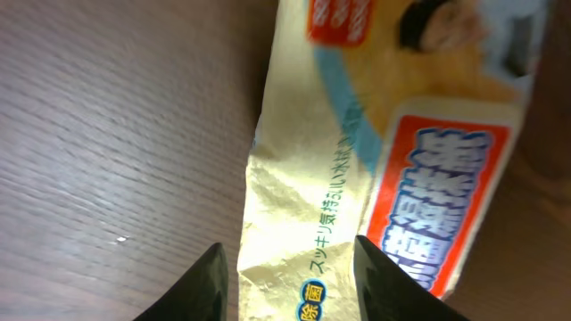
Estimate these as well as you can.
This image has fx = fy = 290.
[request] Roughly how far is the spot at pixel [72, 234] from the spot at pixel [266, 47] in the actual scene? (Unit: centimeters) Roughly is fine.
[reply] Roughly 12 cm
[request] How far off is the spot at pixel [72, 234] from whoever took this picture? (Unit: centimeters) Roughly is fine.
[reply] Roughly 13 cm
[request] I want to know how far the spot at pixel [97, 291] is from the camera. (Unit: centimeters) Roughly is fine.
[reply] Roughly 15 cm
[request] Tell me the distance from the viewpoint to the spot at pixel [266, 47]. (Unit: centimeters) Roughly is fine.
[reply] Roughly 12 cm
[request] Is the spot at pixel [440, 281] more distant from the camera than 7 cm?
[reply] Yes
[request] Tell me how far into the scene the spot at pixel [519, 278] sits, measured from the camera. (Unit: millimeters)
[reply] Roughly 228 mm
